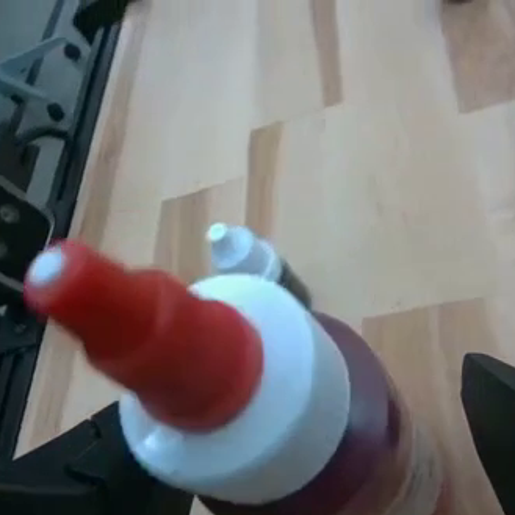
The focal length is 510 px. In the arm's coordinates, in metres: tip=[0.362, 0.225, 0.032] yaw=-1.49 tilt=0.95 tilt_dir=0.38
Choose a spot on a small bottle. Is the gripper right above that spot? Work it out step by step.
Small bottle: pixel (271, 424)
Where the gripper would land: (338, 374)
Error right in the image ≈ 0.005 m (as if seen from straight overhead; perspective puts the point's pixel left of the landing spot)
Error up in the image ≈ -0.022 m
Image right, in the arm's axes = (cos(yaw), sin(yaw)) = (cos(-1.49), sin(-1.49)) = (0.081, -0.997)
Image up, in the arm's axes = (-sin(yaw), cos(yaw)) = (0.997, 0.081)
Move = error right × image right + error up × image up = 0.005 × (0.081, -0.997) + (-0.022) × (0.997, 0.081) = (-0.022, -0.007) m
Target = tip + move = (0.362, 0.225) + (-0.022, -0.007) = (0.340, 0.218) m
Distance to move = √((-0.022)² + (-0.007)²) = 0.023 m
Lined up (within 0.02 m)? 0.023 ≥ 0.02, so no
